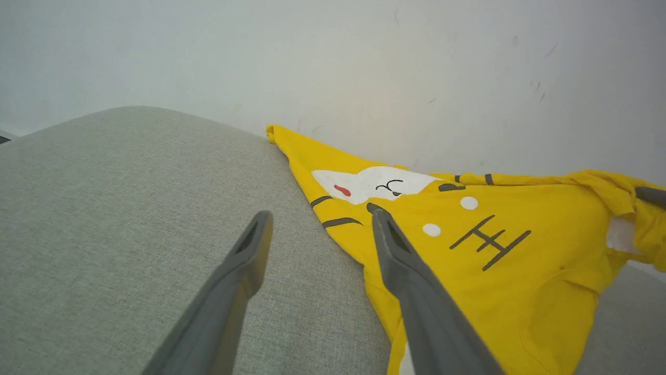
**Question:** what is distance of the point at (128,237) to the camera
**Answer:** About 18.9 centimeters.

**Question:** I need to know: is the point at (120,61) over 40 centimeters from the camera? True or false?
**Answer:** True.

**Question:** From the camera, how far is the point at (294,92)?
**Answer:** About 50.2 centimeters.

